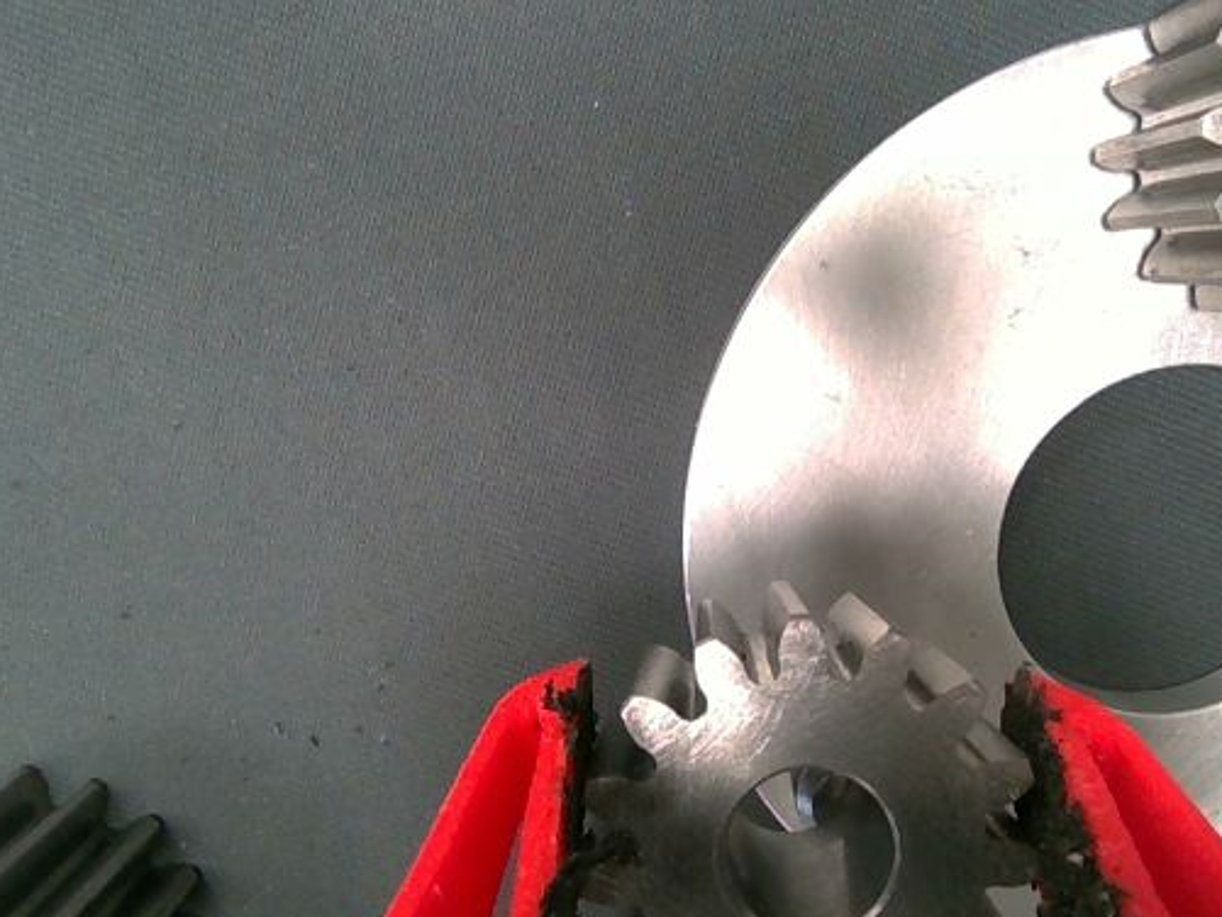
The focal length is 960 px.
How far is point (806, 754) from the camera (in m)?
0.08
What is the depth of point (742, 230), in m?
0.13
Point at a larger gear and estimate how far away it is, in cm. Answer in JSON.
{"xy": [820, 808], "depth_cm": 9.3}
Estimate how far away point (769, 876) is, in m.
0.09
